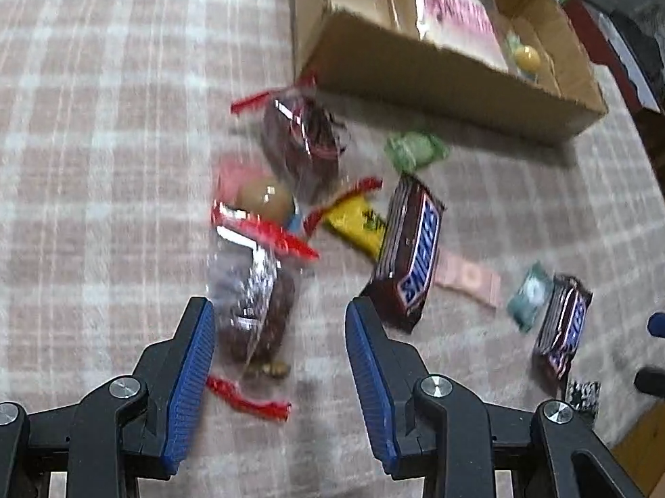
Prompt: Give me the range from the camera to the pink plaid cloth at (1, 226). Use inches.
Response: 6.5in

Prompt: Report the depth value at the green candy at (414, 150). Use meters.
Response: 0.248m

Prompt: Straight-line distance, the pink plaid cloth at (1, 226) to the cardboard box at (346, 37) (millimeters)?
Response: 196mm

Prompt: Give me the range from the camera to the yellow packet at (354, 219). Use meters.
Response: 0.211m

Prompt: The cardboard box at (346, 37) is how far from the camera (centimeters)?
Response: 20.3cm

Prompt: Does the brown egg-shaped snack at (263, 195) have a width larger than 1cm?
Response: yep

